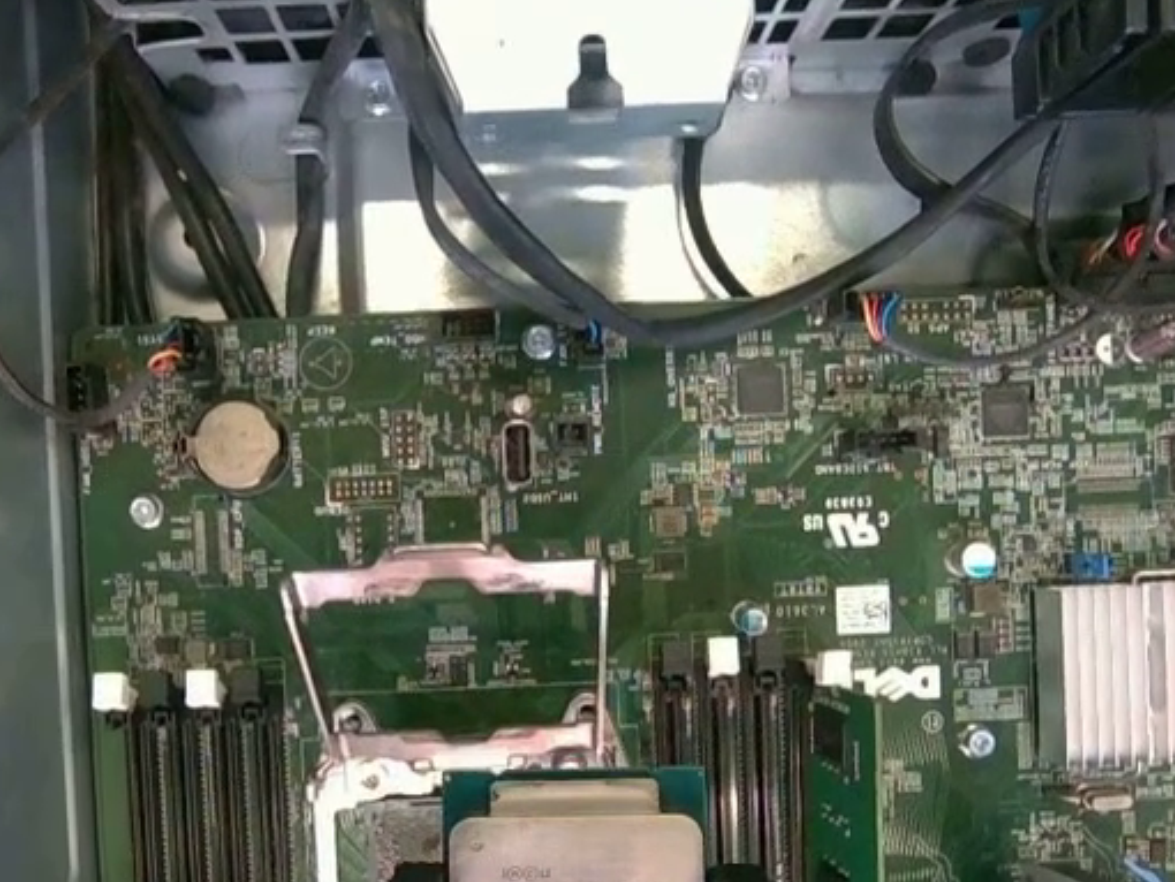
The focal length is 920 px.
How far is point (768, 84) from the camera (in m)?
0.227
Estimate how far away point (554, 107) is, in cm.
13.4
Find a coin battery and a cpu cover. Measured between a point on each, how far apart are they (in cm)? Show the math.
Coin battery: pixel (240, 445), depth ≈ 21.0 cm
Cpu cover: pixel (448, 569), depth ≈ 21.6 cm
Gap across the image ≈ 5.5 cm
Depth gap = 21.6 - 21.0 = 0.6 cm
Straight-line distance = √(gap across the image² + depth gap²) = √(5.5² + 0.6²) = 5.5 cm
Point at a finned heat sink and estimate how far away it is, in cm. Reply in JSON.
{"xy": [1141, 668], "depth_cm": 20.8}
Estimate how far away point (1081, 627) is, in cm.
20.7
